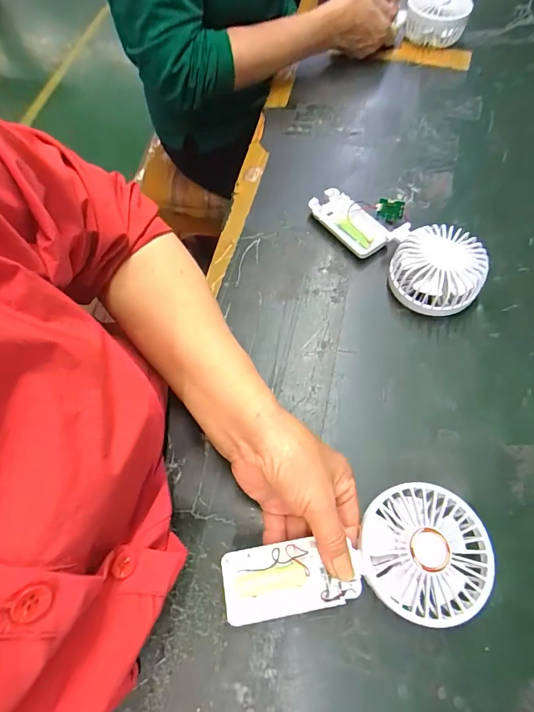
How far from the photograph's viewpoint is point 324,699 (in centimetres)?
27.4

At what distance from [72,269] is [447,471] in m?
0.324

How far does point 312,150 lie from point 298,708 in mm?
551

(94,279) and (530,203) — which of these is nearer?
(94,279)

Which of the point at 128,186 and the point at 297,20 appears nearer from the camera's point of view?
the point at 128,186

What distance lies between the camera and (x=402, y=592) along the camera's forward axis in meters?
0.266

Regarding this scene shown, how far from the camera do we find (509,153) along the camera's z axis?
0.479 m

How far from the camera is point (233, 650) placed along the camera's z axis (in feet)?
0.946

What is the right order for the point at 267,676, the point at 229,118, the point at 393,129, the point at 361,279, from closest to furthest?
1. the point at 267,676
2. the point at 361,279
3. the point at 393,129
4. the point at 229,118

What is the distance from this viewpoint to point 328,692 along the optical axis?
0.276m

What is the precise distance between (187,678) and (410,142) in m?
0.589

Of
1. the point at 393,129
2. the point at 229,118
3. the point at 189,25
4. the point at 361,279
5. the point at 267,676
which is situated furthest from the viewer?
the point at 229,118

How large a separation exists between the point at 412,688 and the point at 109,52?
9.346 ft

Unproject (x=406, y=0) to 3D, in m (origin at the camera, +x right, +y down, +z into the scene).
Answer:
(0.194, -0.495, 0.554)

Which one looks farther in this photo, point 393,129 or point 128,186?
point 393,129

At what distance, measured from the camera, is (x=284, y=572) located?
28.2cm

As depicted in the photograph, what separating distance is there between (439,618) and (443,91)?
0.608 m

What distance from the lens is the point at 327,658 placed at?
11.13 inches

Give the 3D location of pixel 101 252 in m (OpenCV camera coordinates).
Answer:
(-0.113, -0.070, 0.271)

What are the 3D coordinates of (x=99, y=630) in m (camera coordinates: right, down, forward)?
(-0.089, 0.147, 0.213)

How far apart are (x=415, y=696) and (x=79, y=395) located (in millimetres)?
297

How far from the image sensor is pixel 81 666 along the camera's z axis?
7.88 inches

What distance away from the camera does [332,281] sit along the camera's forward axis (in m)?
0.417
